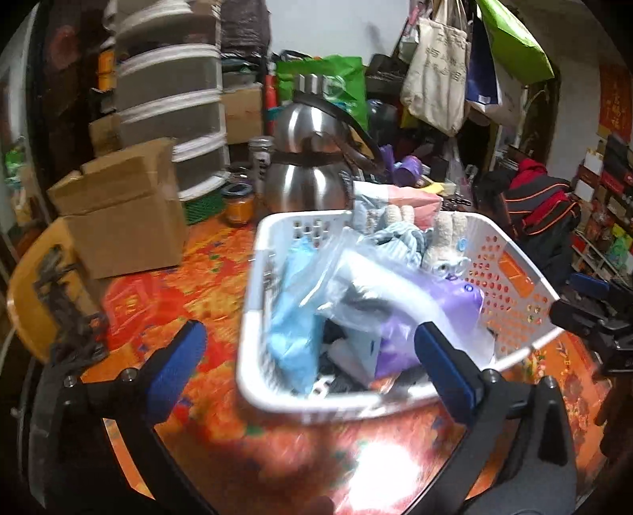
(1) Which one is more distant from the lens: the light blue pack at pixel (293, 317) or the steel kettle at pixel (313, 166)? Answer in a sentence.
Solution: The steel kettle is further away.
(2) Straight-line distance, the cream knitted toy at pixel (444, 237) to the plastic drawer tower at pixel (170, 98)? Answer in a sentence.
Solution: I'd say 47.4 centimeters.
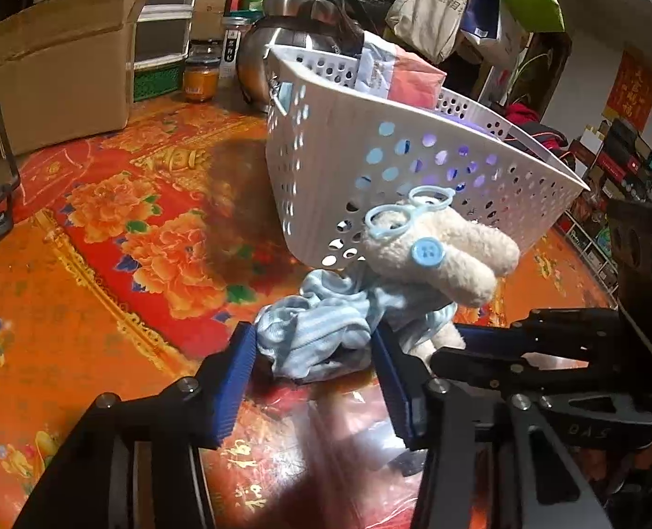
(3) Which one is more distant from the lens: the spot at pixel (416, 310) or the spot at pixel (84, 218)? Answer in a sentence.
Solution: The spot at pixel (84, 218) is further away.
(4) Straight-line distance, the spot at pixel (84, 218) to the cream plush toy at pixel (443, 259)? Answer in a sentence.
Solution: I'd say 25.3 centimeters.
